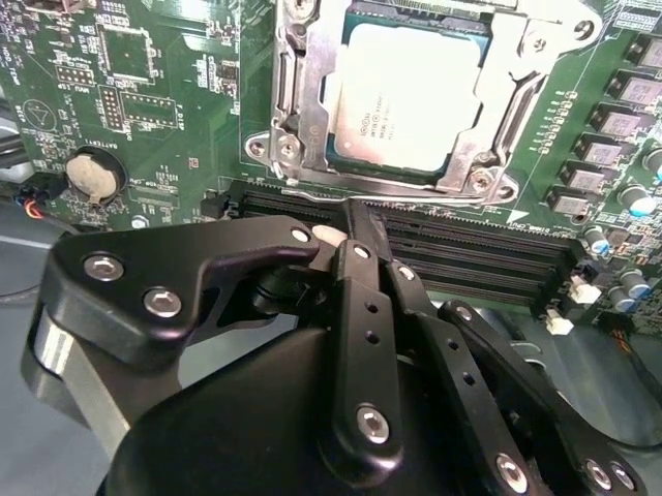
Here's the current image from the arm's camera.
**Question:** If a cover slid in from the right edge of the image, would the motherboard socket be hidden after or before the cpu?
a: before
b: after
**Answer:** b

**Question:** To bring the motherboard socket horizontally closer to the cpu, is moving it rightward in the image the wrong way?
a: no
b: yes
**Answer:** a

